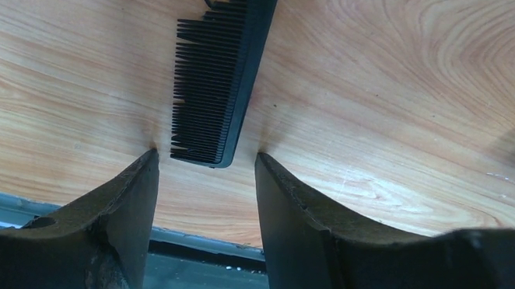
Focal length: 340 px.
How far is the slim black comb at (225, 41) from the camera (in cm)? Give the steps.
Real size ~ 2.8 cm
Endpoints: (176, 28), (262, 52)
Size in the image = sqrt((262 - 176)**2 + (52 - 28)**2) = 89 px
Depth = focal length * real size / size in the image = 340 * 2.8 / 89 = 10.7 cm
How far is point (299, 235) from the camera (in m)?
0.079
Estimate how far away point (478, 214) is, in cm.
18.0
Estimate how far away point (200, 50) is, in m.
0.109
